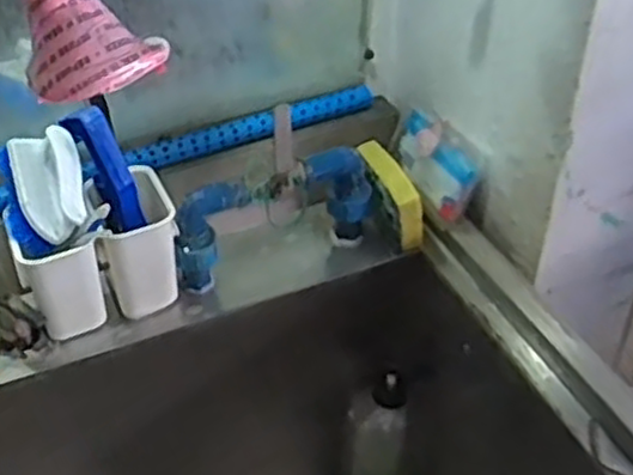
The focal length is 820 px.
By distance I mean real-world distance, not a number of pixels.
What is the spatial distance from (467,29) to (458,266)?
0.760 ft

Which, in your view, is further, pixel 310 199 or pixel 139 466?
pixel 139 466

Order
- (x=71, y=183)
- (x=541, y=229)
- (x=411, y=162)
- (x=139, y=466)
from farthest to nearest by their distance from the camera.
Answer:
(x=139, y=466), (x=411, y=162), (x=541, y=229), (x=71, y=183)

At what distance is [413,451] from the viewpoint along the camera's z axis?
1054 mm

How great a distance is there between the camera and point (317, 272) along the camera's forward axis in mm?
870

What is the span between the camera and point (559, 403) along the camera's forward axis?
734mm

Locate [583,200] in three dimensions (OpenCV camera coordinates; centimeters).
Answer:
(23.5, -3.6, 77.7)

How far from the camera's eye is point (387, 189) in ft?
2.719

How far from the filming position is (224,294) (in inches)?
33.46

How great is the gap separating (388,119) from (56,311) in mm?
406

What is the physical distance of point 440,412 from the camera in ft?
3.168

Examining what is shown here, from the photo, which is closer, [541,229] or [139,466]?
[541,229]

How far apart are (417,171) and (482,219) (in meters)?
0.081

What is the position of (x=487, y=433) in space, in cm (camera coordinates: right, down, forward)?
(17.2, 19.9, 91.8)

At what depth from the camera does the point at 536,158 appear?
75.9 cm

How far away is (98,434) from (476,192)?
57.9cm

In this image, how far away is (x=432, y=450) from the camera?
102.0cm

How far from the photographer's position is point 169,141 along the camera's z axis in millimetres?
831

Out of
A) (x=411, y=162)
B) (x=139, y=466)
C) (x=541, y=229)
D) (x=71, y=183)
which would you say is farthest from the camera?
(x=139, y=466)

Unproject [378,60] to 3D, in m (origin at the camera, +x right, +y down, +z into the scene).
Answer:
(0.068, -0.198, 0.918)

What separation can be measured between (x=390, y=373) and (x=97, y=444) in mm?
406

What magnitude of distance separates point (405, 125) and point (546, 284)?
0.211 metres
